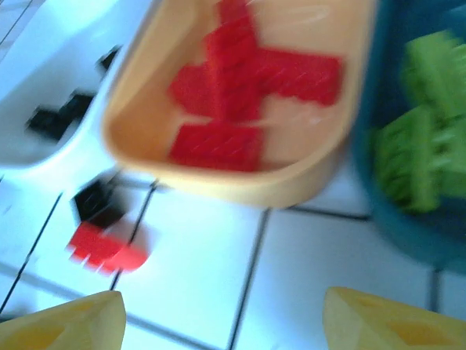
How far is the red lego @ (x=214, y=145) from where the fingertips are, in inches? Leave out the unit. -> 5.8
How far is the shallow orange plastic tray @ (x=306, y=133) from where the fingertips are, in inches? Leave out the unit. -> 6.6
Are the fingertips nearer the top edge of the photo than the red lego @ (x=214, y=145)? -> no
